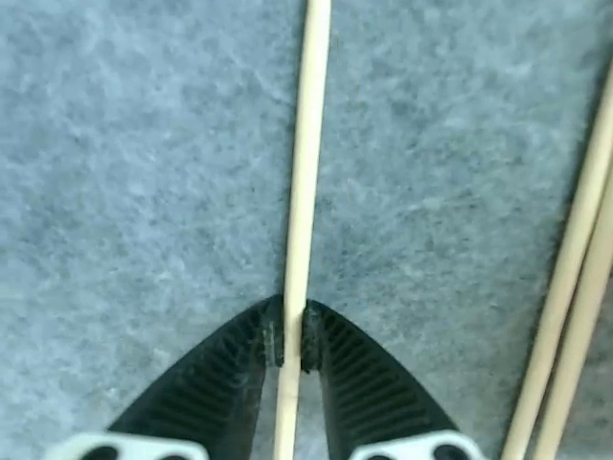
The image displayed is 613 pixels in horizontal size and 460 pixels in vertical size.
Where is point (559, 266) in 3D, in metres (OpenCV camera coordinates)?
(0.064, 0.010, 0.115)

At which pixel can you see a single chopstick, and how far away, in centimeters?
(304, 182), 10.4 centimeters

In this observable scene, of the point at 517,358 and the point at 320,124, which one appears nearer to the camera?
the point at 320,124

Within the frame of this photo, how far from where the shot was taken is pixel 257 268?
11.5 cm

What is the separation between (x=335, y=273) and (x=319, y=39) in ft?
0.189

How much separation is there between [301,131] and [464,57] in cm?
4.1

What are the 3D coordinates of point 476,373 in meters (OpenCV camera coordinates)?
(0.047, 0.042, 0.128)

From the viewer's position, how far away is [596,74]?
3.97 inches

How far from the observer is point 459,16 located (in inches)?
3.78

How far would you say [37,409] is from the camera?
0.128m

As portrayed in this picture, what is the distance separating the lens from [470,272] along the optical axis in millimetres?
117

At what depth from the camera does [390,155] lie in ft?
0.347

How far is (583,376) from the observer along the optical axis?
0.425 ft

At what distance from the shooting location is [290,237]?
0.110 metres

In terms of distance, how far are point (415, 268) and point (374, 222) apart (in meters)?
0.018

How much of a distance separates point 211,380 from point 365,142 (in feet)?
0.211

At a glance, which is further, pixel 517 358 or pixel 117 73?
pixel 517 358
